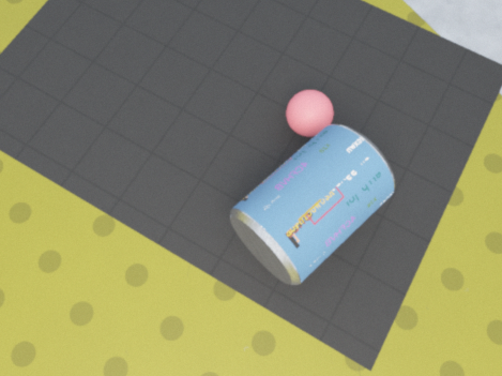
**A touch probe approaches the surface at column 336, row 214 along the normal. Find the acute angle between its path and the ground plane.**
53 deg

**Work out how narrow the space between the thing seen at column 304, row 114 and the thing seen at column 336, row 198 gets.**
0.8 cm

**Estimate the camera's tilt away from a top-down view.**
20 deg

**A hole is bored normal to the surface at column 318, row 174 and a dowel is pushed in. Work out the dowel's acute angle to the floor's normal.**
11 deg

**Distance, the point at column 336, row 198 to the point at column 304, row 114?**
9.3 cm

